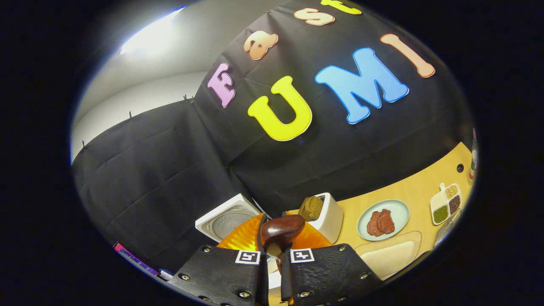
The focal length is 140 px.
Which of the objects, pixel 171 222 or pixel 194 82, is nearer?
pixel 171 222

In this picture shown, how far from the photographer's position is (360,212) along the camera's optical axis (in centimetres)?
45.9

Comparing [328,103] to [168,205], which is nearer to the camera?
[328,103]

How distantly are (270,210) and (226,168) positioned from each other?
0.483 metres

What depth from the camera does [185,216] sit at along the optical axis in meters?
0.691

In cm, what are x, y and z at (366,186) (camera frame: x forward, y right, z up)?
(55.2, 46.6, -17.6)

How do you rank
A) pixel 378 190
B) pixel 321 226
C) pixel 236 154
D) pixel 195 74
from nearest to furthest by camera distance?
pixel 321 226, pixel 378 190, pixel 236 154, pixel 195 74

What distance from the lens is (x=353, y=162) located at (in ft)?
1.802

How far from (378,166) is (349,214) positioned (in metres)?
0.282

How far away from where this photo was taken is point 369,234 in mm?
312

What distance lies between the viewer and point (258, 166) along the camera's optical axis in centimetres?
84.5

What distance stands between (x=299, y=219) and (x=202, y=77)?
282.4cm

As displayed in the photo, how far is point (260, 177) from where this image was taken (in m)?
0.863

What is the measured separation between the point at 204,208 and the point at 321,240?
3.145 ft

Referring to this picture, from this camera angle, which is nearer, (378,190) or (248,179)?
(378,190)

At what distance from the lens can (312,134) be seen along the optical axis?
60.0 cm

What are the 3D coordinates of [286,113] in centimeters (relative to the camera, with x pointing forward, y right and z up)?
(62.0, 6.4, 22.7)

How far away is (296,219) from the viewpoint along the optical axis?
88mm

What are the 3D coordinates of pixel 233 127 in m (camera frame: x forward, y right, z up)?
(0.812, -0.245, 0.201)

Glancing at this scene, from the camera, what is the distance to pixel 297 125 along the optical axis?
61.7cm

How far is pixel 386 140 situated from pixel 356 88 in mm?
276

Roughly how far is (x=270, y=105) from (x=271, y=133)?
0.551ft

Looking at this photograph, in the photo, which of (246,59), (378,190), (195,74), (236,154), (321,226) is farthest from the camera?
(195,74)
